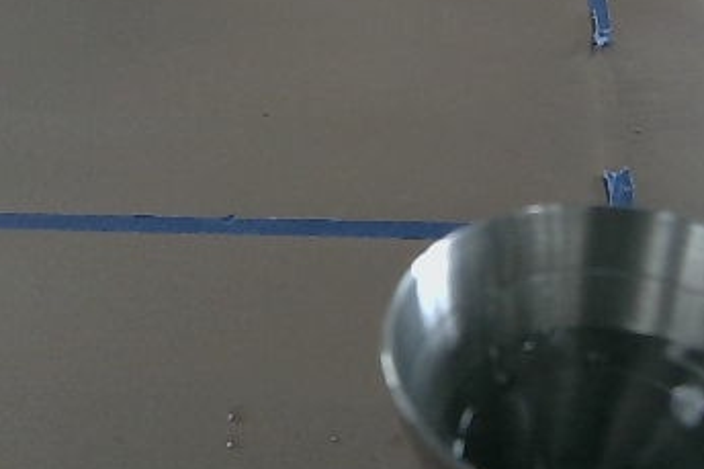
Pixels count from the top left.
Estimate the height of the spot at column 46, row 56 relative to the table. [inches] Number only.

0.0

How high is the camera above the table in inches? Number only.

7.3

